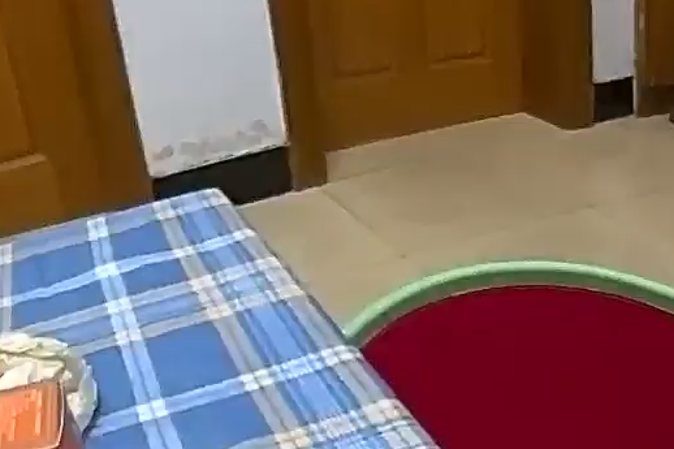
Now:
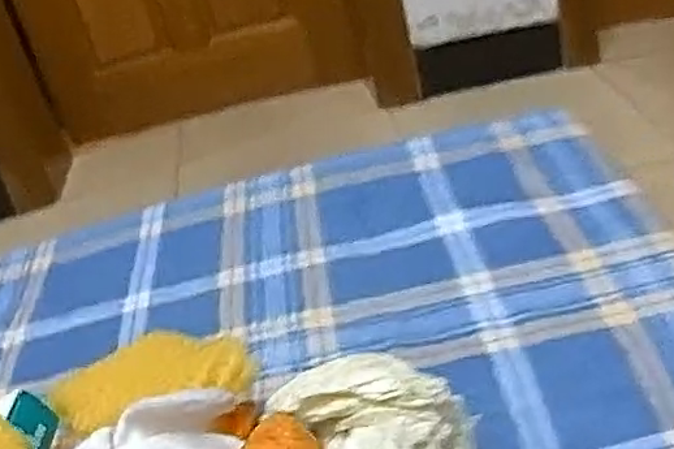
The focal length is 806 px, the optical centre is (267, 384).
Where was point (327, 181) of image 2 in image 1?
[21, 253]
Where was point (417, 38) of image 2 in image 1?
[154, 168]
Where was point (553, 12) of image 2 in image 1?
[281, 137]
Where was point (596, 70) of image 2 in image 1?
[323, 189]
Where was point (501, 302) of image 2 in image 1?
[134, 314]
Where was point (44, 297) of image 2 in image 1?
out of view
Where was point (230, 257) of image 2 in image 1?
out of view
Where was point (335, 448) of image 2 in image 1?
out of view
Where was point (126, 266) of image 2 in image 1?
out of view
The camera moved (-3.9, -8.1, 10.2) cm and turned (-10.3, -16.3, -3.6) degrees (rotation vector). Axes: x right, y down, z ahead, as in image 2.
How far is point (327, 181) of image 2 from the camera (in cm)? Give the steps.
Match in image 1: (21, 253)
Lens distortion: too large to triangulate
Depth by eye ~ 41.7 cm
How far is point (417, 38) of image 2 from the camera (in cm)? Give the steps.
Match in image 1: (154, 168)
Lens distortion: too large to triangulate
Depth by eye ~ 164.6 cm
